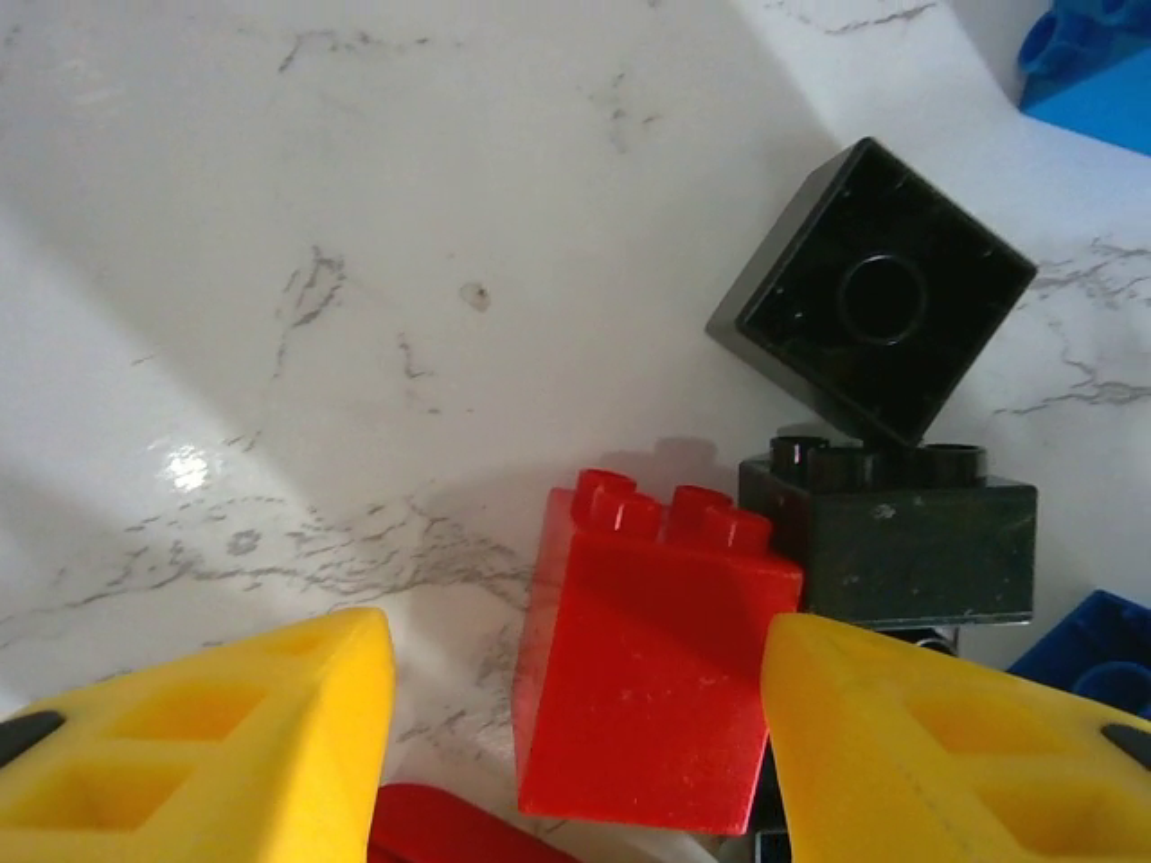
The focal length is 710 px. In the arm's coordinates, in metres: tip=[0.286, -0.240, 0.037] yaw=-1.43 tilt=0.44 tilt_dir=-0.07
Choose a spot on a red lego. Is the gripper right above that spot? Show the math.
Red lego: at (648, 675)
Spot straight below the gripper: (580, 647)
Offset right in the image ≈ 0.009 m
Offset up in the image ≈ -0.002 m
Image right, in the arm's axes = (cos(yaw), sin(yaw)) = (cos(-1.43), sin(-1.43)) = (0.140, -0.990)
Image up, in the arm's axes = (-sin(yaw), cos(yaw)) = (0.990, 0.140)
Move = offset right × image right + offset up × image up = 0.009 × (0.140, -0.990) + (-0.002) × (0.990, 0.140) = (-0.001, -0.009) m
Target = tip + move = (0.286, -0.240) + (-0.001, -0.009) = (0.285, -0.249) m
Length of the move = √((-0.001)² + (-0.009)²) = 0.009 m
Lined up (within 0.02 m)? 0.009 < 0.02, so yes
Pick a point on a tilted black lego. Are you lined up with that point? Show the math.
Tilted black lego: at (878, 299)
Spot straight below the gripper: (580, 647)
Offset right in the image ≈ 0.042 m
Offset up in the image ≈ 0.048 m
Image right, in the arm's axes = (cos(yaw), sin(yaw)) = (cos(-1.43), sin(-1.43)) = (0.140, -0.990)
Image up, in the arm's axes = (-sin(yaw), cos(yaw)) = (0.990, 0.140)
Move = offset right × image right + offset up × image up = 0.042 × (0.140, -0.990) + 0.048 × (0.990, 0.140) = (0.053, -0.035) m
Target = tip + move = (0.286, -0.240) + (0.053, -0.035) = (0.339, -0.275) m
Length of the move = √(0.053² + (-0.035)²) = 0.064 m
Lined up (within 0.02 m)? 0.064 ≥ 0.02, so no
